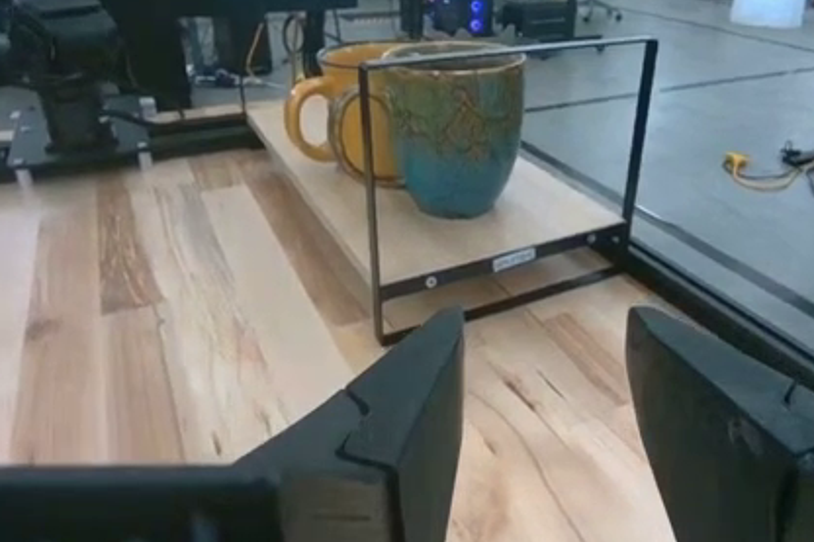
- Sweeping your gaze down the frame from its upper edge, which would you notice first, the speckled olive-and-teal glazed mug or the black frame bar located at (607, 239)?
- The speckled olive-and-teal glazed mug
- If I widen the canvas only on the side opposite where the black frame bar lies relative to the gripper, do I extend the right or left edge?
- Left
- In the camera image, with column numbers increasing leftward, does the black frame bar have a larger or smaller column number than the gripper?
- Smaller
